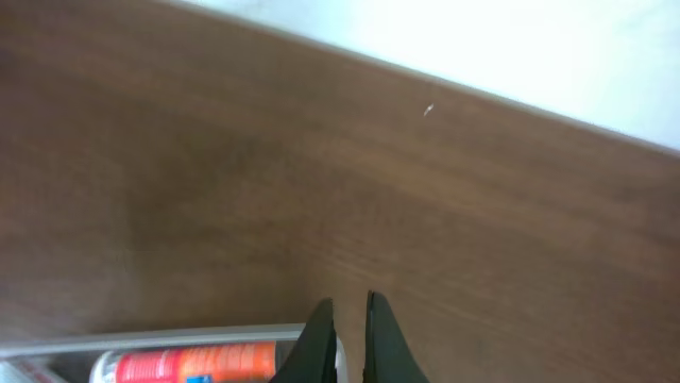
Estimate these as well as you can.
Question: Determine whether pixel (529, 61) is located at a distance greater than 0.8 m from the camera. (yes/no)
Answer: No

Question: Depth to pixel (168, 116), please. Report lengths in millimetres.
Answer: 389 mm

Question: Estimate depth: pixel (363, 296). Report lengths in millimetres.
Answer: 312 mm

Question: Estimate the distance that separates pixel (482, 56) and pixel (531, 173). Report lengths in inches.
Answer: 5.2 in

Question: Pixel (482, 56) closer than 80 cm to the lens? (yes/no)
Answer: Yes

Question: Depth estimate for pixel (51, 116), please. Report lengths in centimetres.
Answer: 39.1 cm

